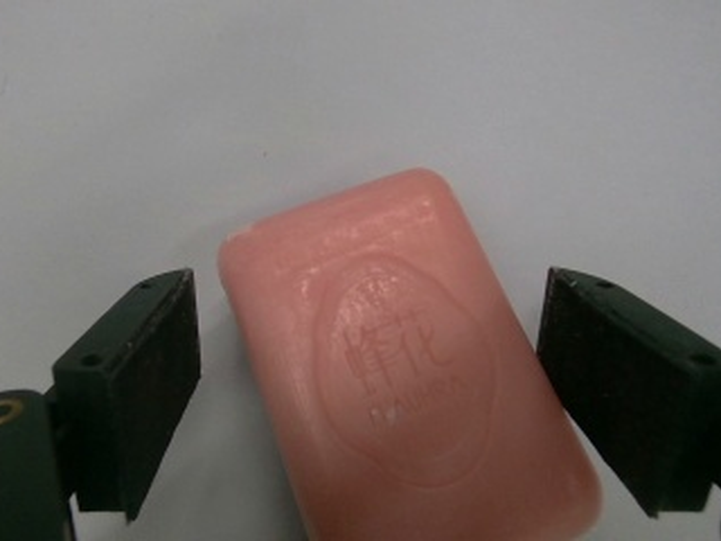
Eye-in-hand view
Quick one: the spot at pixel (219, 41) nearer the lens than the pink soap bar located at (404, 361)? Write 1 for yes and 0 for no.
0
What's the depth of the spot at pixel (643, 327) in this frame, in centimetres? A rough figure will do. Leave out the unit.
8
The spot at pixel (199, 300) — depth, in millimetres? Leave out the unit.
118
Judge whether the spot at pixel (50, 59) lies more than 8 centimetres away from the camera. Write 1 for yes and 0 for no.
1
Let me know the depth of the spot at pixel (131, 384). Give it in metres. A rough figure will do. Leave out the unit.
0.07
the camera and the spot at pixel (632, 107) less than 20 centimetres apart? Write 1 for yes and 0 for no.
1
